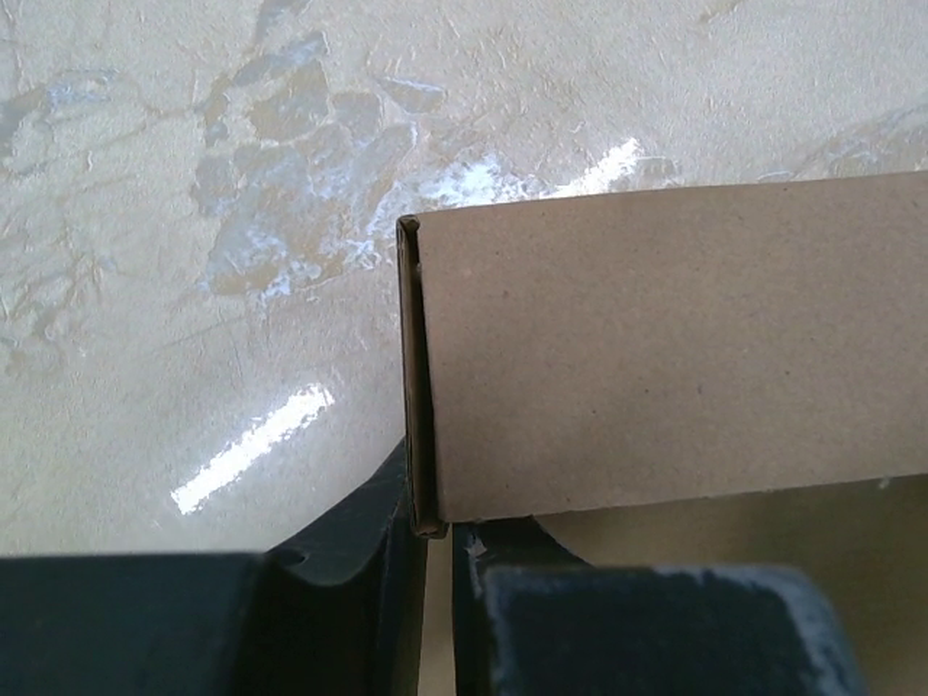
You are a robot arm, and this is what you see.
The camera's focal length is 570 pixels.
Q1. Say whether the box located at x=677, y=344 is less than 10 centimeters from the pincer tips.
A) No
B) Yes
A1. B) Yes

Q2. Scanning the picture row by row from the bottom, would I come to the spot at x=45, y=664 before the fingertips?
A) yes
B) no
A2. A) yes

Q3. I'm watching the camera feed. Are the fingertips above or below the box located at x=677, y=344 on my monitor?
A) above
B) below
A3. B) below

